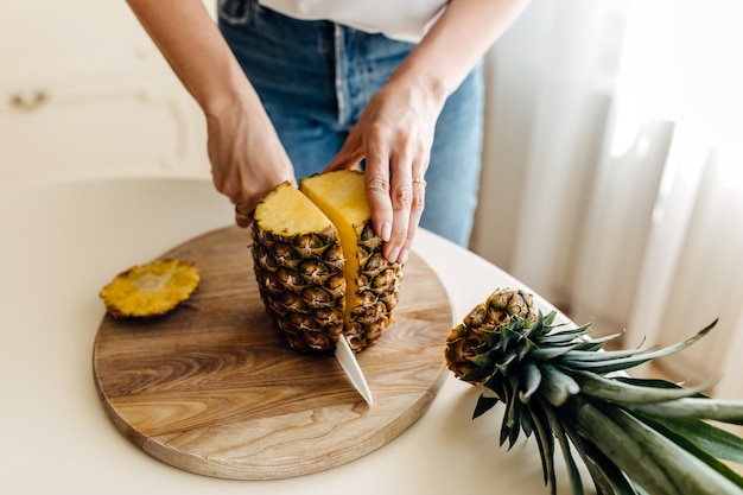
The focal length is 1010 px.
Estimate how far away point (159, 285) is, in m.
0.92
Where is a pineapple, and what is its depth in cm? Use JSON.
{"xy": [323, 262], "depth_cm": 80.9}
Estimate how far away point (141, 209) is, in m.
1.08
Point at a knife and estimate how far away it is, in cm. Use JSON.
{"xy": [353, 368], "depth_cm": 81.7}
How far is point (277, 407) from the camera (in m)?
0.80
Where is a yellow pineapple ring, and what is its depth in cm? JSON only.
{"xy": [151, 289], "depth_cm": 91.8}
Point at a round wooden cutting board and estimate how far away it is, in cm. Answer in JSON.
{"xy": [260, 380], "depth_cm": 82.5}
